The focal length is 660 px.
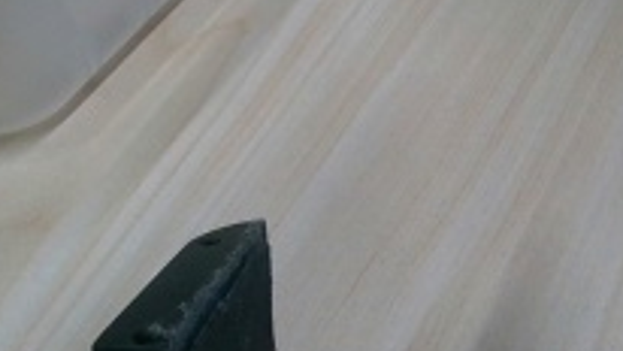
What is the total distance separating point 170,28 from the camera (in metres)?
0.209

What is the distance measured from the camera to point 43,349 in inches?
6.05

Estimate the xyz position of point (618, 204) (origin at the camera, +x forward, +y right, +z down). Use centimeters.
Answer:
(16.5, 8.2, 0.7)

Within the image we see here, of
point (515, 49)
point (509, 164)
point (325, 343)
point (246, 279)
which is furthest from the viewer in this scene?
point (515, 49)

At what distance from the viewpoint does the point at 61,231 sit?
0.560 ft

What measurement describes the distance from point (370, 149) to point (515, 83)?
0.050 m

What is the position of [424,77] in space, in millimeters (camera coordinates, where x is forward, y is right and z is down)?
(194, 34, -29)

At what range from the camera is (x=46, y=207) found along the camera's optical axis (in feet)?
0.575

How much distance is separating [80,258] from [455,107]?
10.5cm

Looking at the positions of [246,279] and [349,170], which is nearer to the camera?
[246,279]

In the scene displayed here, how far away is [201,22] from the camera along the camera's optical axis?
21.0cm

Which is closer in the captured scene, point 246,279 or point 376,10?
point 246,279

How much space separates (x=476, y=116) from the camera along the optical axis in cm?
18.4

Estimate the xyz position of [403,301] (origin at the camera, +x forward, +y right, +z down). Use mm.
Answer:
(154, 22, 30)

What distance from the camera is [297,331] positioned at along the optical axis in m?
0.152

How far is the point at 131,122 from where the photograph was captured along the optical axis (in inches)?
7.46

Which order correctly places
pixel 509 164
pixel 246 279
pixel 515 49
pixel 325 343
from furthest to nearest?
pixel 515 49 > pixel 509 164 > pixel 325 343 > pixel 246 279

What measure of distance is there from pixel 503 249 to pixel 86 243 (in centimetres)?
10.2

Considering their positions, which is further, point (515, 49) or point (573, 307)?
point (515, 49)

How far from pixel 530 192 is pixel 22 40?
12.6cm

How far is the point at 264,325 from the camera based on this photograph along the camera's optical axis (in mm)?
93

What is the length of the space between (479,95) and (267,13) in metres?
0.070

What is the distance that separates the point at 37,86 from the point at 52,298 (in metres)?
0.051
